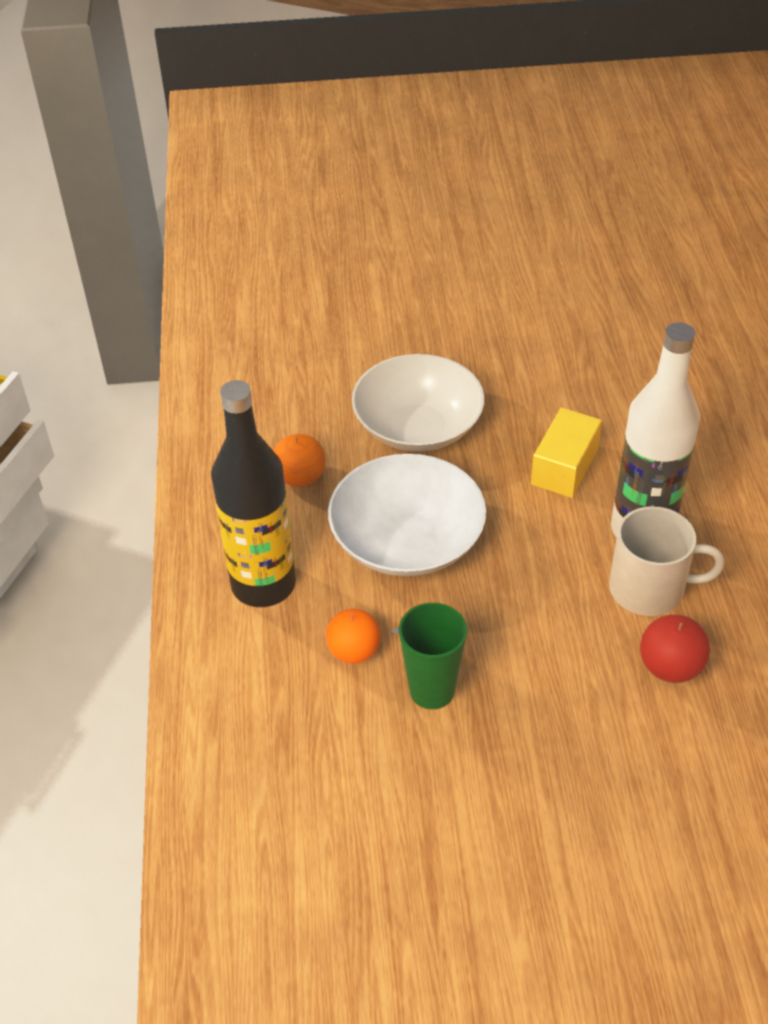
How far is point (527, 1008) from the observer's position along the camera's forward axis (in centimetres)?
116.9

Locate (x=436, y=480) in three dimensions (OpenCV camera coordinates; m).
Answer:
(0.063, -0.038, 1.568)

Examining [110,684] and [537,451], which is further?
[110,684]

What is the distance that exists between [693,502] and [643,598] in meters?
0.19

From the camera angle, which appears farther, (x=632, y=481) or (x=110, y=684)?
(x=110, y=684)

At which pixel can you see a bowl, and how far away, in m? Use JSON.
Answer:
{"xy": [407, 514], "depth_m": 1.565}

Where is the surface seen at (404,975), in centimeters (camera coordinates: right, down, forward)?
(1.9, 42.6, 119.2)

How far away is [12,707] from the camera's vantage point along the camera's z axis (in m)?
2.35

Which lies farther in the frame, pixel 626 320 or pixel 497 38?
pixel 497 38

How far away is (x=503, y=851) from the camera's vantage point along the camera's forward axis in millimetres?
1272

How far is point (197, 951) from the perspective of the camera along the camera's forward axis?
121.1cm

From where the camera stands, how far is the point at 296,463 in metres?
1.56

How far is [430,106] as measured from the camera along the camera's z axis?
218.3cm

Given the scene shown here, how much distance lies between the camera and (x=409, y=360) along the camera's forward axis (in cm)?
169.1

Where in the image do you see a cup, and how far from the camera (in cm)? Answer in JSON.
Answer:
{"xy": [432, 638], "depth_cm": 137.4}

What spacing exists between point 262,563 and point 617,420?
1.735 ft

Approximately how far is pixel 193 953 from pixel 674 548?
26.87 inches

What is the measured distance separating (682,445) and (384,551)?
1.198 feet

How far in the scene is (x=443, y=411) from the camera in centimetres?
168.2
